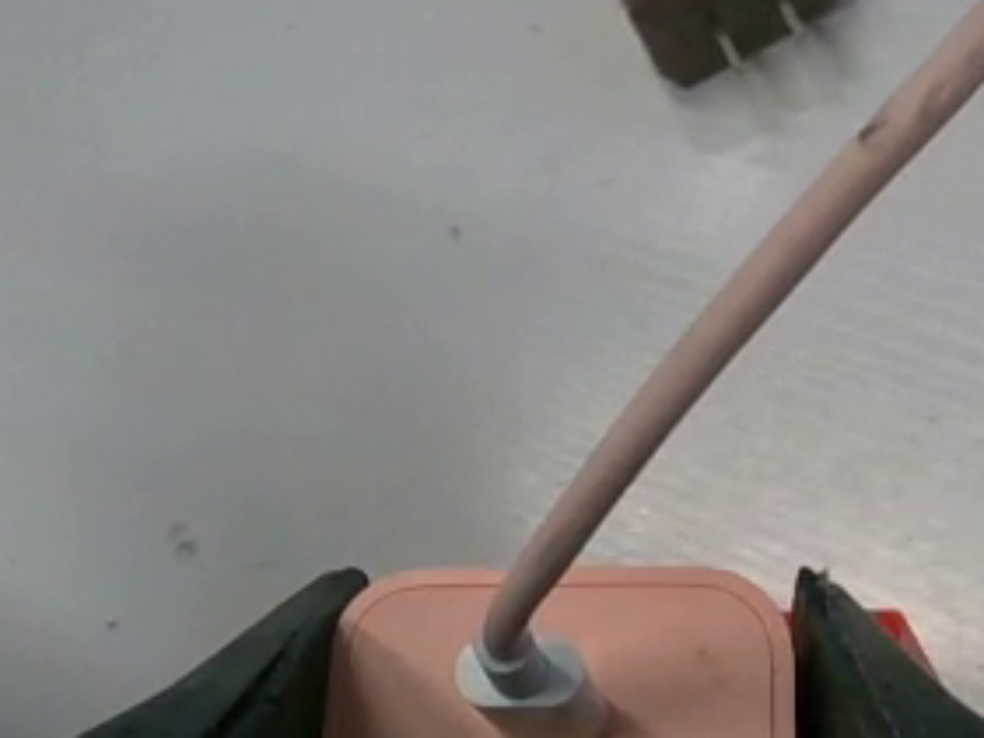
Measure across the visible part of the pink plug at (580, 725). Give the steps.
Actual size ~ 4.2 cm
Opposite edges: (323, 725), (793, 725)
Size in pixels = 793 - 323 = 470 px
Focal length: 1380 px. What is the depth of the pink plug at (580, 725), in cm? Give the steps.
Distance from the camera = focal length * actual size / size in pixels = 1380 * 4.2 / 470 = 12.3 cm
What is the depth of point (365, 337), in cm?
26.7
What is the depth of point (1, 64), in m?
0.329
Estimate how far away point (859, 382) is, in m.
0.232
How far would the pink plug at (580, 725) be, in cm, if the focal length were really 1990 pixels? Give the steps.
Distance from the camera = focal length * actual size / size in pixels = 1990 * 4.2 / 470 = 17.8 cm
